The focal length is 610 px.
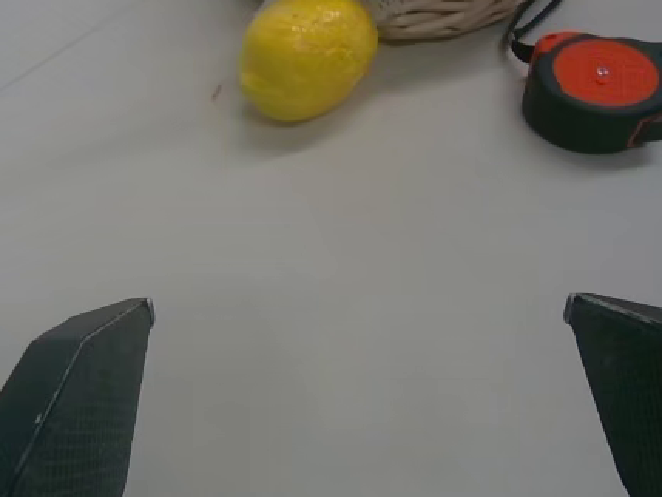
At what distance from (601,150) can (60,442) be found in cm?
27.1

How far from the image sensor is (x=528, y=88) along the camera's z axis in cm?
29.0

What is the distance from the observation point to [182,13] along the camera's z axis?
1.186 ft

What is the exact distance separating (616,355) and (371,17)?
0.248m

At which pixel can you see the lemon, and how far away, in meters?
(307, 50), 0.259 meters

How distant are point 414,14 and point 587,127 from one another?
103 millimetres

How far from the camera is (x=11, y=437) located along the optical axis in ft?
0.191

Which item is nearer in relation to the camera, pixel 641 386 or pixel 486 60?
pixel 641 386

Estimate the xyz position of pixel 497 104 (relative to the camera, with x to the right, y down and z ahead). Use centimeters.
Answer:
(8.3, -7.2, 31.2)

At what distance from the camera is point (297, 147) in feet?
0.954

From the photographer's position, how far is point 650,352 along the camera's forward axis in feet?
0.269

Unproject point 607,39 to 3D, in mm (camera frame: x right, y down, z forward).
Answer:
(129, -98, 294)

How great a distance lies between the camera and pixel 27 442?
2.27 inches

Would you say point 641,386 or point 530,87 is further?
point 530,87

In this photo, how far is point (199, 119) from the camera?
30.2cm

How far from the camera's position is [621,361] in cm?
8.9

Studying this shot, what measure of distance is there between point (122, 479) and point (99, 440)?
0.012 m
